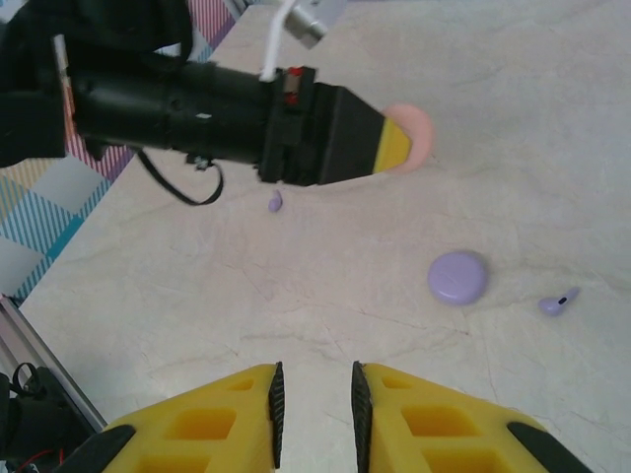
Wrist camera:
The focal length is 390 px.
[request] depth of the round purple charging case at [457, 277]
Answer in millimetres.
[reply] 342 millimetres
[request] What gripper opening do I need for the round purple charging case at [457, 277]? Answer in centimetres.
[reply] 5.0 centimetres
